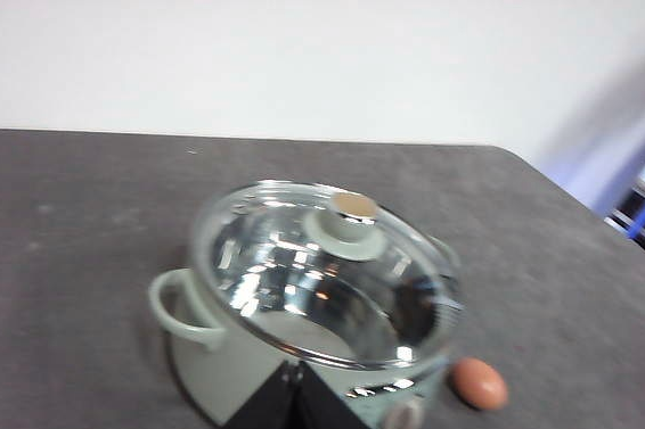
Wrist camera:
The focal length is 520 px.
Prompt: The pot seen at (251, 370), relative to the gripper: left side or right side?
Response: left

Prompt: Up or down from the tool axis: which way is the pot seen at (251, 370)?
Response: down

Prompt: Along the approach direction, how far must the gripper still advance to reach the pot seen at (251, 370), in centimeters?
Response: approx. 20.0 cm

